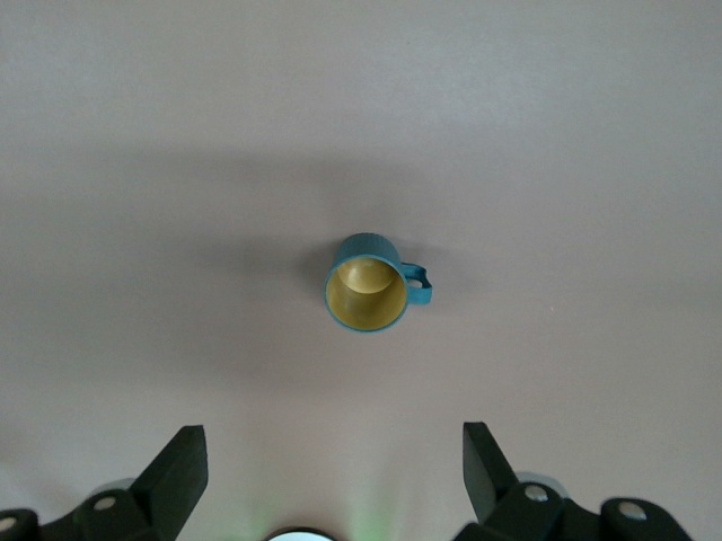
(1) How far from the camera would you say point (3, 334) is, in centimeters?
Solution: Point (3, 334) sits about 56.1 cm away.
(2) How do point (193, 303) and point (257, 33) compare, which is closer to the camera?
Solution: Looks like point (257, 33).
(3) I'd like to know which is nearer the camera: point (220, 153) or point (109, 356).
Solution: Point (220, 153), it seems.
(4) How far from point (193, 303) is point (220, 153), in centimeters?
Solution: ~18.7 cm
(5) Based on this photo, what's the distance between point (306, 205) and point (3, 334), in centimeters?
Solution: They're about 43.7 cm apart.
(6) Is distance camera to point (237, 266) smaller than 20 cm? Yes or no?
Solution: No
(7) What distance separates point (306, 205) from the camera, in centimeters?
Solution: Looks like 48.8 cm.
